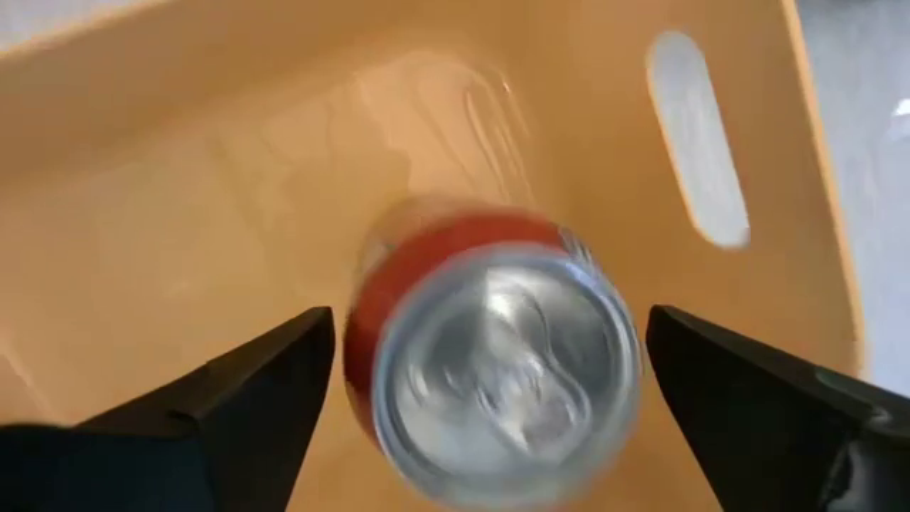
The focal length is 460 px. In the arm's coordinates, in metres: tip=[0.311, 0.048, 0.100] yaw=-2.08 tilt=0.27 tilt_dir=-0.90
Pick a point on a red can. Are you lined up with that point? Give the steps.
Red can: pixel (489, 361)
Where the gripper would land: (499, 337)
Gap right in the image ≈ -0.004 m
Gap up in the image ≈ -0.001 m
Image right, in the arm's axes = (cos(yaw), sin(yaw)) = (cos(-2.08), sin(-2.08)) = (-0.487, -0.873)
Image up, in the arm's axes = (-sin(yaw), cos(yaw)) = (0.873, -0.487)
Move = gap right × image right + gap up × image up = -0.004 × (-0.487, -0.873) + (-0.001) × (0.873, -0.487) = (0.001, 0.004) m
New position = tip + move = (0.311, 0.048) + (0.001, 0.004) = (0.312, 0.052) m
Length of the move = √(0.001² + 0.004²) = 0.004 m
Lined up (within 0.02 m)? 0.004 < 0.02, so yes
